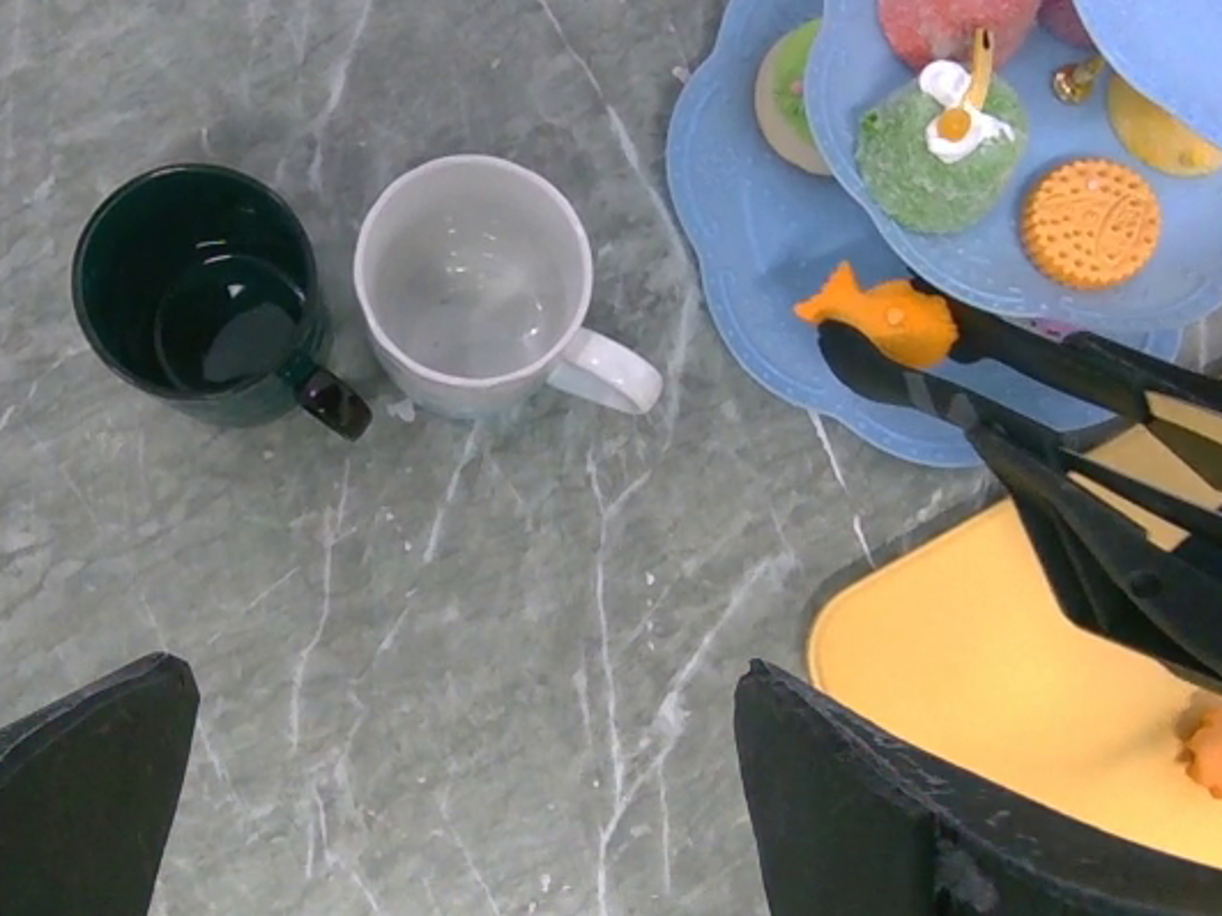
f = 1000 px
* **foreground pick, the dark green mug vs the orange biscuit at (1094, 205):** the orange biscuit
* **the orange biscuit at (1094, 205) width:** 49 mm
